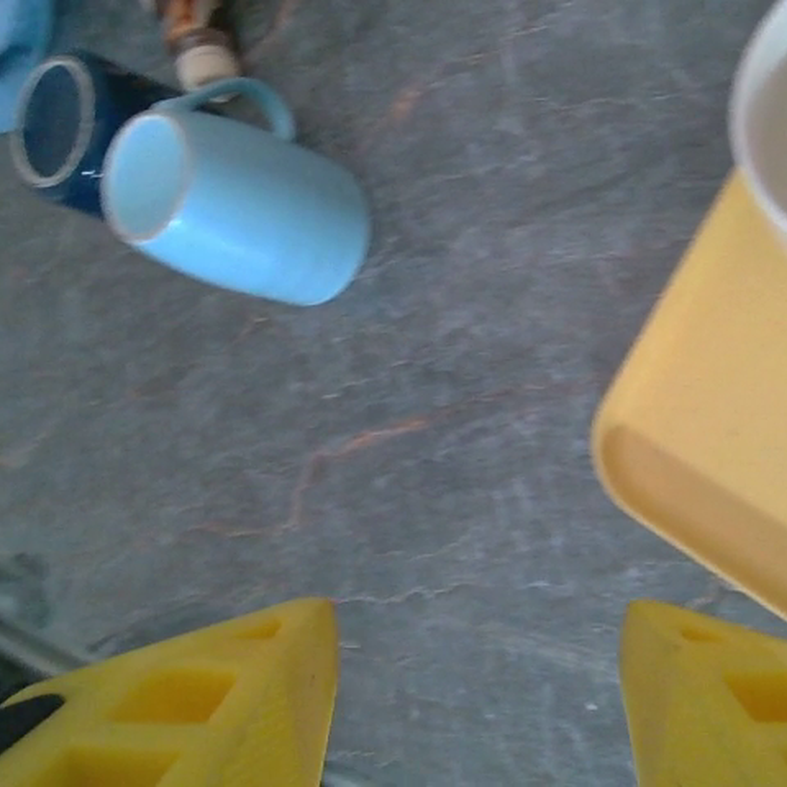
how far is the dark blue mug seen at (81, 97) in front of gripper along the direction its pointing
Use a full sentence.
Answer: In the gripper's forward direction, the gap from the tips to the dark blue mug seen at (81, 97) measures 0.291 m.
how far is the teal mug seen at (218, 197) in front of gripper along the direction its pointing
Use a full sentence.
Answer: In the gripper's forward direction, the gap from the tips to the teal mug seen at (218, 197) measures 0.212 m.
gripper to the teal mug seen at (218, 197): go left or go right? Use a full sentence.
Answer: In the photo, the teal mug seen at (218, 197) is found to the left of the gripper.
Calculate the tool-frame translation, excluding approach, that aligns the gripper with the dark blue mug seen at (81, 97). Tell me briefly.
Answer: The gripper should go 0.206 m left and 0.064 m up.
